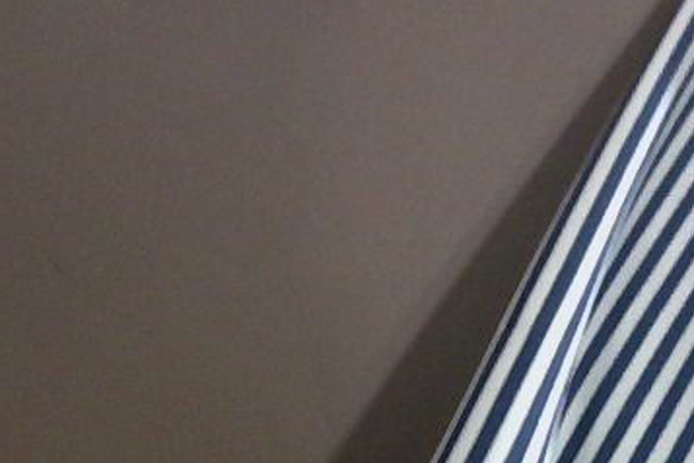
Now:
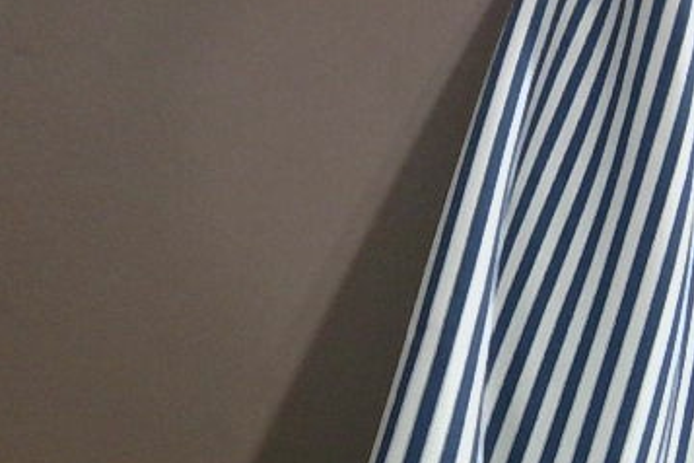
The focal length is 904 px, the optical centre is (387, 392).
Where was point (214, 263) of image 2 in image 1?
[302, 264]
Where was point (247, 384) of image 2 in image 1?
[321, 398]
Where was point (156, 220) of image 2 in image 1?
[246, 211]
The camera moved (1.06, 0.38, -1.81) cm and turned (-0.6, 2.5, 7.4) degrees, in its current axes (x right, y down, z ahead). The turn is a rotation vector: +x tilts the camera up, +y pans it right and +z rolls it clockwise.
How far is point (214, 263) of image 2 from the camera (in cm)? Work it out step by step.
Same point in image 1: (302, 264)
Lens distortion: small
Without the rotation = (302, 264) rotated by (0.6, -2.5, -7.4) degrees = (245, 268)
Disparity in x = 245 - 214 = 31 px
Pixels from centre = 245 - 387 = -142 px
Depth = (focal length * move right - pixels from centre * move ahead) / disparity = (904 * 1.06 - (-142) * (-1.81)) / 31 = (958.24 - 257.02) / 31 = 701.22 / 31 = 22.6 cm
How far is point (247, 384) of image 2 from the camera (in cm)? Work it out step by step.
Same point in image 1: (321, 398)
Lens distortion: small
Without the rotation = (321, 398) rotated by (0.6, -2.5, -7.4) degrees = (282, 400)
Disparity in x = 282 - 247 = 35 px
Pixels from centre = 282 - 387 = -105 px
Depth = (focal length * move right - pixels from centre * move ahead) / disparity = (904 * 1.06 - (-105) * (-1.81)) / 35 = (958.24 - 190.05) / 35 = 768.19 / 35 = 21.9 cm
